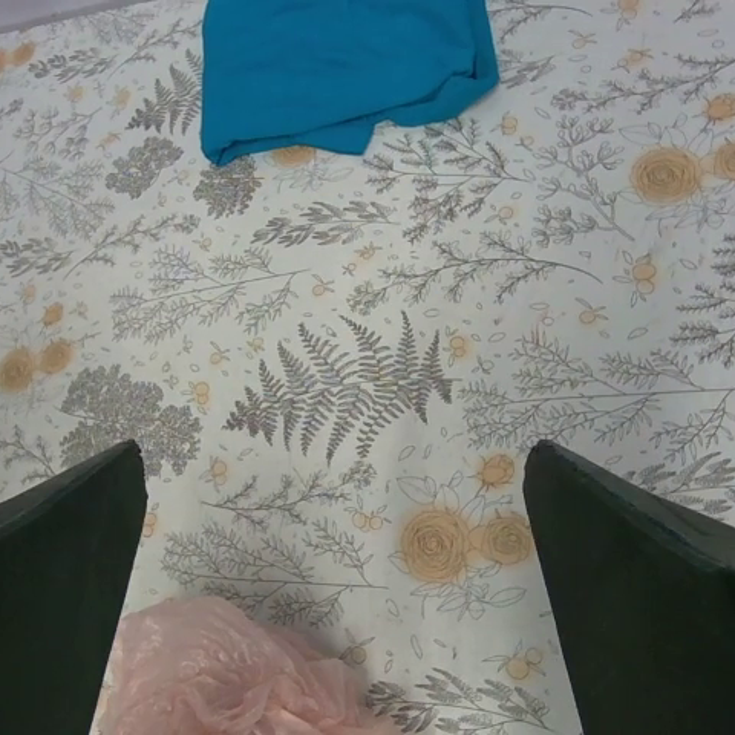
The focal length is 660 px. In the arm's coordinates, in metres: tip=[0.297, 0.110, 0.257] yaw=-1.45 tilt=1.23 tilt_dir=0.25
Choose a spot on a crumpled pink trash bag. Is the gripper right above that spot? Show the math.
Crumpled pink trash bag: pixel (216, 676)
Where the gripper would land: (491, 544)
Gap right in the image ≈ -0.121 m
Gap up in the image ≈ -0.064 m
Image right, in the arm's axes = (cos(yaw), sin(yaw)) = (cos(-1.45), sin(-1.45)) = (0.121, -0.993)
Image up, in the arm's axes = (-sin(yaw), cos(yaw)) = (0.993, 0.121)
Move = gap right * image right + gap up * image up = -0.121 * (0.121, -0.993) + (-0.064) * (0.993, 0.121) = (-0.078, 0.112) m
Goal = tip + move = (0.297, 0.110) + (-0.078, 0.112) = (0.219, 0.222) m
Length of the move = sqrt((-0.078)^2 + 0.112^2) = 0.136 m
Lined up (within 0.02 m)? 0.136 >= 0.02, so no
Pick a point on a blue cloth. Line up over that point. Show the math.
Blue cloth: pixel (346, 62)
Where the gripper would land: (491, 544)
Gap right in the image ≈ -0.075 m
Gap up in the image ≈ 0.353 m
Image right, in the arm's axes = (cos(yaw), sin(yaw)) = (cos(-1.45), sin(-1.45)) = (0.121, -0.993)
Image up, in the arm's axes = (-sin(yaw), cos(yaw)) = (0.993, 0.121)
Move = gap right * image right + gap up * image up = -0.075 * (0.121, -0.993) + 0.353 * (0.993, 0.121) = (0.341, 0.117) m
Goal = tip + move = (0.297, 0.110) + (0.341, 0.117) = (0.638, 0.227) m
Length of the move = sqrt(0.341^2 + 0.117^2) = 0.361 m
Lined up already (within 0.02 m)? 0.361 >= 0.02, so no
